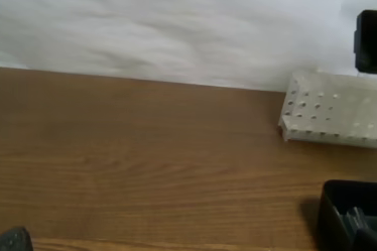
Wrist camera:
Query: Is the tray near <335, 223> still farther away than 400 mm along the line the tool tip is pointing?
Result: No.
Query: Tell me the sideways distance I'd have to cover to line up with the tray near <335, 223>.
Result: For the tray near <335, 223>: 0.130 m right.
